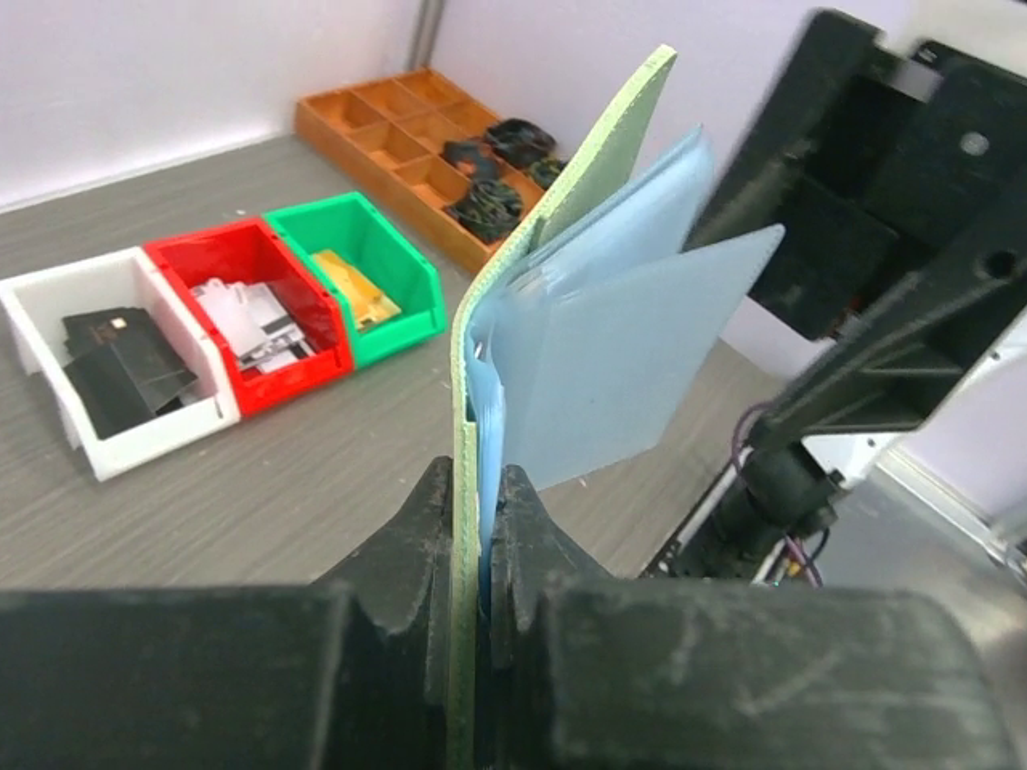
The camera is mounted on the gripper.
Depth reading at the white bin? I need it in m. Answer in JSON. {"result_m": 0.614}
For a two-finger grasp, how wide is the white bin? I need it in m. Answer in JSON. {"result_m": 0.120}
